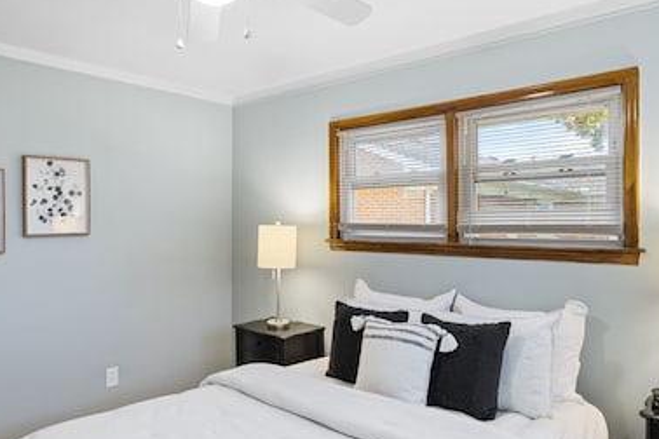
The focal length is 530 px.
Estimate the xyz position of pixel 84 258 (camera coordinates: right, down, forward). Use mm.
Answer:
(-1594, 253, 3411)

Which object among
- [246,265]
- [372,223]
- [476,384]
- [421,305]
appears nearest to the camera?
[476,384]

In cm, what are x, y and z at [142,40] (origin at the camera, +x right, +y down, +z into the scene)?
(-107, -102, 301)

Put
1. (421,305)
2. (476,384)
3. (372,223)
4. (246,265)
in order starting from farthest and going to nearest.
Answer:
(246,265) → (372,223) → (421,305) → (476,384)

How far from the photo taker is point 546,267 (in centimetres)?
270

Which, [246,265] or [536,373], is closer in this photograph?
[536,373]

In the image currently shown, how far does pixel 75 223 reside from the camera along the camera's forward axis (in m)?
3.36

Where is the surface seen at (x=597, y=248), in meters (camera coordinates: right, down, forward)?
(1.26, 0.14, 2.56)

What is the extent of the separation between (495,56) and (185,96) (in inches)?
89.5

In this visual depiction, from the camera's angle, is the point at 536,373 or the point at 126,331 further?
the point at 126,331

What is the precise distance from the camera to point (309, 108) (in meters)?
3.79

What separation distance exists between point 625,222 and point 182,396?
216 centimetres

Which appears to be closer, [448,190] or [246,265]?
[448,190]

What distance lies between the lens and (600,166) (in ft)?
8.45

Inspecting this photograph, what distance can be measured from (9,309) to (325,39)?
7.96ft

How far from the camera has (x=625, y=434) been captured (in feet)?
8.10

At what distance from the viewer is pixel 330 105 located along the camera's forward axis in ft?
12.0

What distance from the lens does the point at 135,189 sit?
3.68 m

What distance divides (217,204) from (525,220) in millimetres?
2374

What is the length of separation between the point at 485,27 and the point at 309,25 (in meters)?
0.94

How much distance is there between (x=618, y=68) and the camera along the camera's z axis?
8.20 feet

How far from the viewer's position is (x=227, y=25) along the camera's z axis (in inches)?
111

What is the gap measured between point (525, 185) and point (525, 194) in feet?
0.15
